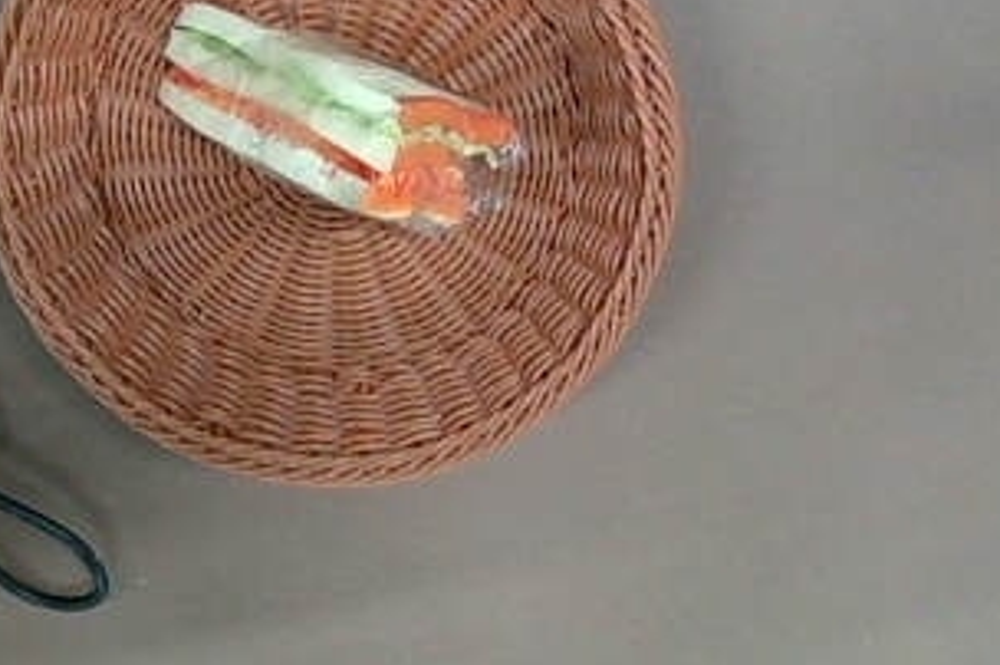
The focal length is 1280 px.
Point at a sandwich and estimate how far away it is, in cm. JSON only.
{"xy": [330, 113], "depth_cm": 47.7}
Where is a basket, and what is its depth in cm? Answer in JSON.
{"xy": [123, 265], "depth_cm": 58.6}
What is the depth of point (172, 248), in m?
0.59
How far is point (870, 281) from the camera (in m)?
0.60
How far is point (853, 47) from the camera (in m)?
0.57
